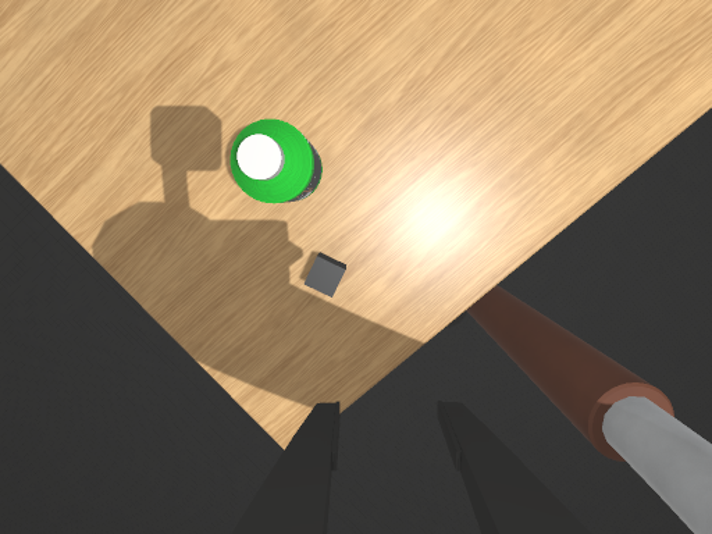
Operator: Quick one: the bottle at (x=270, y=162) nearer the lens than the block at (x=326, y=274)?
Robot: yep
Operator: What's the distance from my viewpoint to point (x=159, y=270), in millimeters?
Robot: 441 millimeters
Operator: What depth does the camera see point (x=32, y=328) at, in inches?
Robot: 56 inches
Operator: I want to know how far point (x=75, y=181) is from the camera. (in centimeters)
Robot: 43 centimeters
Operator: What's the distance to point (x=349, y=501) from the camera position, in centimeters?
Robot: 152 centimeters
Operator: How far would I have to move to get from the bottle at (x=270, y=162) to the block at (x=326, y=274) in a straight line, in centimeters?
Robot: 15 centimeters
